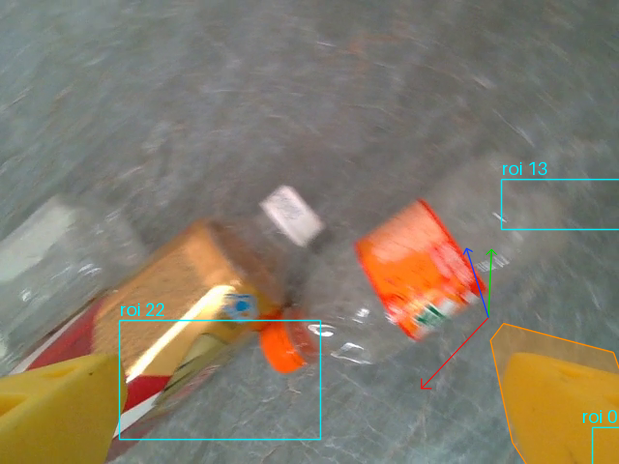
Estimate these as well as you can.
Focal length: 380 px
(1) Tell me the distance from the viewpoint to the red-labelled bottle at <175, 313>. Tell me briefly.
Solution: 17.0 cm or so.
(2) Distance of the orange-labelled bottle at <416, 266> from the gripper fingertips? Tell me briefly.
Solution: 8.6 cm, roughly.
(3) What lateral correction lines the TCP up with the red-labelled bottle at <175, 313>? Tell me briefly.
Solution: 6.3 cm to the left, roughly.
